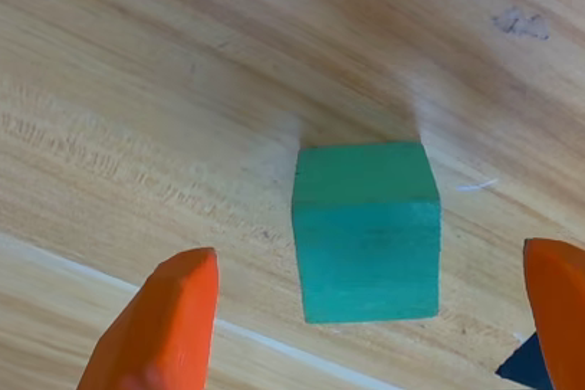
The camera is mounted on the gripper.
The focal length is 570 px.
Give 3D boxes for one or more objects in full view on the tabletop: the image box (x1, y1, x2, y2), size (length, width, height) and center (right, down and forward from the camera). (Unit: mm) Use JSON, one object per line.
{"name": "green cube", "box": [292, 142, 441, 324], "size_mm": [40, 39, 41], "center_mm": [23, 9, 174]}

